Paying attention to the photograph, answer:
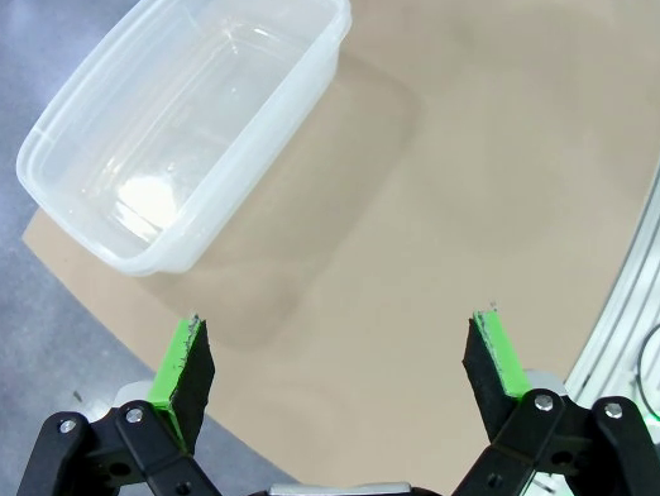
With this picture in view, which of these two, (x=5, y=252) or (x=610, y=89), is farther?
(x=5, y=252)

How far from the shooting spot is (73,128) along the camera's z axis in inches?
16.61

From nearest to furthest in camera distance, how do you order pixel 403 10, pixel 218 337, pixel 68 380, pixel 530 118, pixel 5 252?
pixel 218 337 → pixel 530 118 → pixel 403 10 → pixel 68 380 → pixel 5 252

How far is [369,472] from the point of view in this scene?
0.398 metres

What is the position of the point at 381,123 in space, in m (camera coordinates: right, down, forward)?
(0.055, -0.135, 0.482)

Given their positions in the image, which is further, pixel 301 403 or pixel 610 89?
pixel 610 89

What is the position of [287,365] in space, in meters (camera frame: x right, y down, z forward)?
(-0.041, 0.112, 0.428)

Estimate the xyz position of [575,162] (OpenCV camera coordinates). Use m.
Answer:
(0.275, -0.095, 0.457)

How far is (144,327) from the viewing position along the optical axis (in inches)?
17.55

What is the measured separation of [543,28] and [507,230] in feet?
0.950

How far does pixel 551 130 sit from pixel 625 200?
11.7 cm

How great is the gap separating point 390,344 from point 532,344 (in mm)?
143

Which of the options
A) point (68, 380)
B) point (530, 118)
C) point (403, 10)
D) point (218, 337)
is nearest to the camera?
point (218, 337)

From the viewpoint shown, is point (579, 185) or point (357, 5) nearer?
point (579, 185)

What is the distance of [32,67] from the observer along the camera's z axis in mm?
1661

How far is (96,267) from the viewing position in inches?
18.31

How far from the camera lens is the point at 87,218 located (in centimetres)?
42.4

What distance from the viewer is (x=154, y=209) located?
45.9 centimetres

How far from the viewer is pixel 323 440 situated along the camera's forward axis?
408mm

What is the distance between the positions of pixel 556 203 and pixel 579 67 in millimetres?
196

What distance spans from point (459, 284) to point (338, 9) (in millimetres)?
287

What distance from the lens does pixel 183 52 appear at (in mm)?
494

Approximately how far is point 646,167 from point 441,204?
26.8cm
